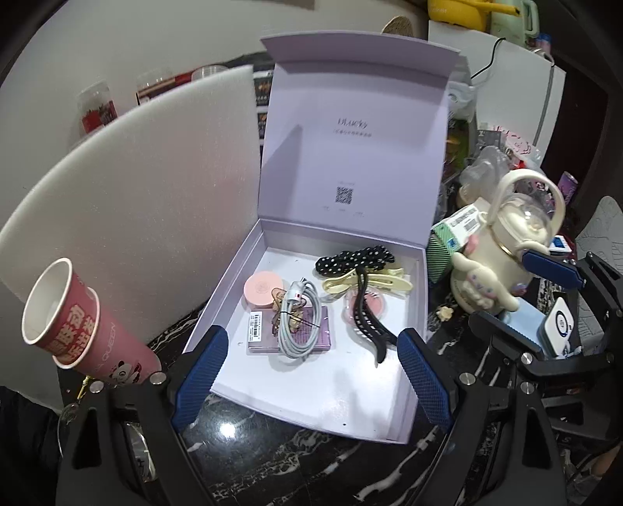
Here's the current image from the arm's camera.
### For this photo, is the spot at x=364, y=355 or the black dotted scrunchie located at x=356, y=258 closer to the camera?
The closer one is the spot at x=364, y=355.

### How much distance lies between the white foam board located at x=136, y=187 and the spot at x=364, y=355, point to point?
About 28.7 cm apart.

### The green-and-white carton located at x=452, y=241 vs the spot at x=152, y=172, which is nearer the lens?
Should be the spot at x=152, y=172.

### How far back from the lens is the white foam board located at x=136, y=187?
16.2 cm, roughly.

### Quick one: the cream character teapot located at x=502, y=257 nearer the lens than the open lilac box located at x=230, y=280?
Yes

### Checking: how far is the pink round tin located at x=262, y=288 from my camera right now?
It's roughly 28.5 cm from the lens.

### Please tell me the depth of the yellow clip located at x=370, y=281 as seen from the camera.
It's about 29.2 cm away.

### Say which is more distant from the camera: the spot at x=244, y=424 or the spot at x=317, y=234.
It's the spot at x=317, y=234.

